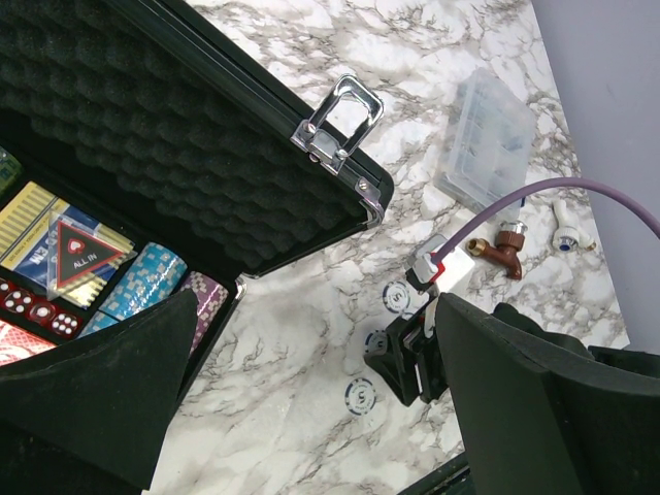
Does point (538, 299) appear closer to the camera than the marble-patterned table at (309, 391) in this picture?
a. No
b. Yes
a

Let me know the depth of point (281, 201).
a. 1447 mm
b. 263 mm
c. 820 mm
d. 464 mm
b

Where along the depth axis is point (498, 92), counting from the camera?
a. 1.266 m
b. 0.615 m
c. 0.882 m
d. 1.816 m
b

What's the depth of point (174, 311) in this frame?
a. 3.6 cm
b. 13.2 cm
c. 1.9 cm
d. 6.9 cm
b

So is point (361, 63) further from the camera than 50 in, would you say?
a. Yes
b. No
b

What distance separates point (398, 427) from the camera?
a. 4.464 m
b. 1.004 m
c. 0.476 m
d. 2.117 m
c

